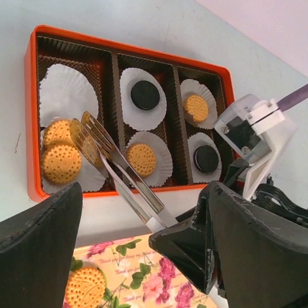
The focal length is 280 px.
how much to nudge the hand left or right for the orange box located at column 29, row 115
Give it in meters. Left 0.139 meters.
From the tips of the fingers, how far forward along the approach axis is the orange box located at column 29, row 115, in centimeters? 16.4 centimeters.
